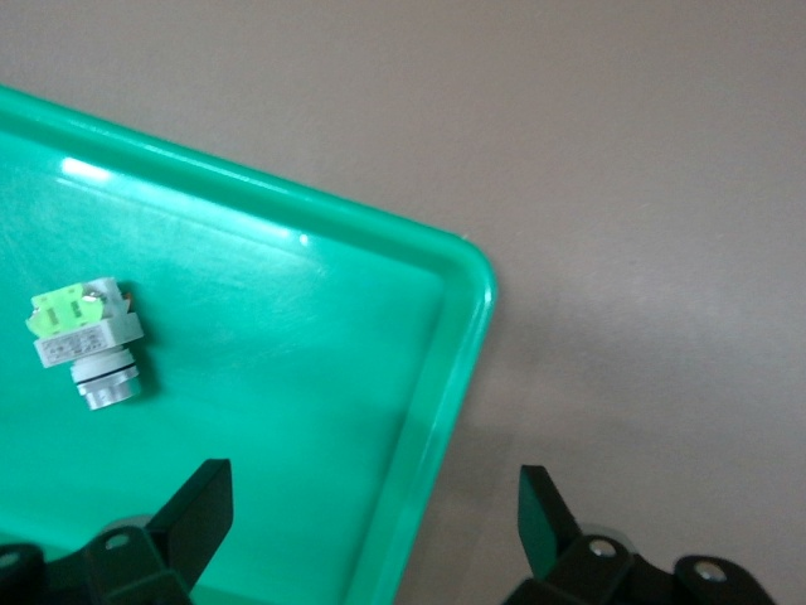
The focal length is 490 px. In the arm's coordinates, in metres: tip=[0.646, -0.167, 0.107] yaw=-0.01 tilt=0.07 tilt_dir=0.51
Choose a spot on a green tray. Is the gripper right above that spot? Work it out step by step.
Green tray: pixel (416, 416)
Where the gripper would land: (377, 408)
Error right in the image ≈ 0.021 m
Error up in the image ≈ -0.003 m
Image right, in the arm's axes = (cos(yaw), sin(yaw)) = (cos(-0.01), sin(-0.01)) = (1.000, -0.010)
Image up, in the arm's axes = (-sin(yaw), cos(yaw)) = (0.010, 1.000)
Move = error right * image right + error up * image up = 0.021 * (1.000, -0.010) + (-0.003) * (0.010, 1.000) = (0.021, -0.003) m
Target = tip + move = (0.646, -0.167) + (0.021, -0.003) = (0.667, -0.170) m
Distance to move = sqrt(0.021^2 + (-0.003)^2) = 0.021 m
Lined up (within 0.02 m)? 0.021 >= 0.02, so no
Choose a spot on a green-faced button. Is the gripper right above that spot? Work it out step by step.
Green-faced button: pixel (86, 343)
Where the gripper would land: (377, 408)
Error right in the image ≈ -0.138 m
Error up in the image ≈ 0.044 m
Image right, in the arm's axes = (cos(yaw), sin(yaw)) = (cos(-0.01), sin(-0.01)) = (1.000, -0.010)
Image up, in the arm's axes = (-sin(yaw), cos(yaw)) = (0.010, 1.000)
Move = error right * image right + error up * image up = -0.138 * (1.000, -0.010) + 0.044 * (0.010, 1.000) = (-0.138, 0.045) m
Target = tip + move = (0.646, -0.167) + (-0.138, 0.045) = (0.508, -0.122) m
Distance to move = sqrt((-0.138)^2 + 0.045^2) = 0.145 m
Lined up (within 0.02 m)? 0.145 >= 0.02, so no
